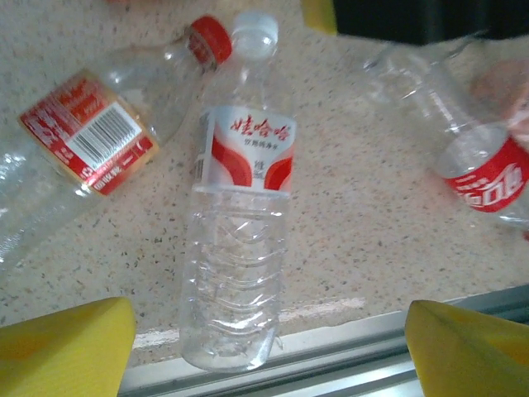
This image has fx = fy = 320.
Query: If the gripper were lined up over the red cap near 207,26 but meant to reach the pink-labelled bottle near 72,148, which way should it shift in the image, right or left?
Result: left
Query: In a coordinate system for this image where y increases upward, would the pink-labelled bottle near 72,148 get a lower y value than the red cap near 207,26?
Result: yes
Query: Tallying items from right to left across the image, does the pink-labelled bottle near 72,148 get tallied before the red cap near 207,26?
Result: no
